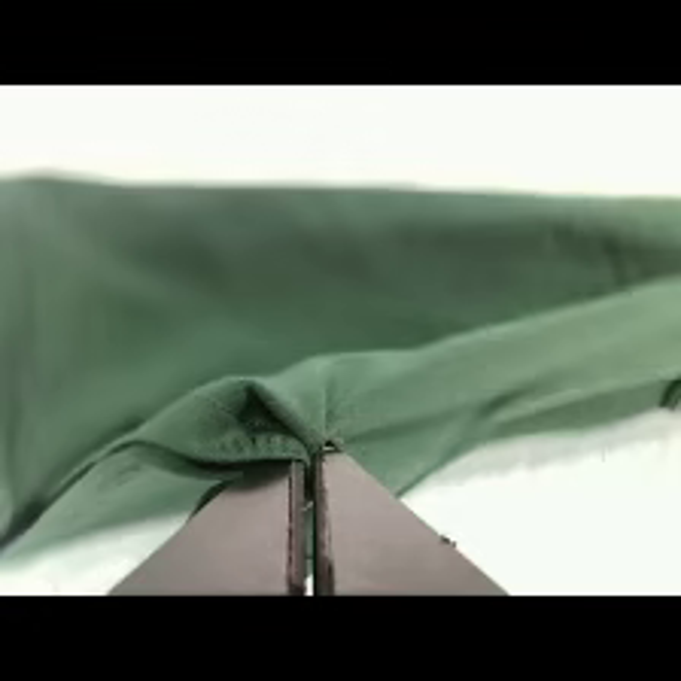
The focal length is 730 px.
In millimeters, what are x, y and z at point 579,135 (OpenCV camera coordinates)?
(154, -128, 429)

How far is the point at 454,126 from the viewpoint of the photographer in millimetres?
375

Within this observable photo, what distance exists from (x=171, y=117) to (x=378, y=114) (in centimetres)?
10.5

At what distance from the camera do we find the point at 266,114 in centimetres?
31.5

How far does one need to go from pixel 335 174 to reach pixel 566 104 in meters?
0.170

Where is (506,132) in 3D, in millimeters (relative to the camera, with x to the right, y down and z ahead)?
(102, -120, 396)

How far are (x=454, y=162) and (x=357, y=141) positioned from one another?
6.3 centimetres

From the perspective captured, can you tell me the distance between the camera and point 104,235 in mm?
275

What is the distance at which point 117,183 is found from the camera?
0.280 m

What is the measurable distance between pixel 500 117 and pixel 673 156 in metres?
0.164

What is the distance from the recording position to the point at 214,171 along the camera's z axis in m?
0.303

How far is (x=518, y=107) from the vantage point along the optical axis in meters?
0.399

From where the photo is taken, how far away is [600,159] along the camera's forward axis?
1.449 feet

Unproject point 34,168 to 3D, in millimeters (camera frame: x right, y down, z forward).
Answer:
(-103, -67, 265)

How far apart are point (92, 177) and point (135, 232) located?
26 mm

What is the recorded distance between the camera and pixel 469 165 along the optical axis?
0.383 metres

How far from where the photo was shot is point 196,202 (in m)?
0.290

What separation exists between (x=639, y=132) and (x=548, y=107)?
8.7 cm
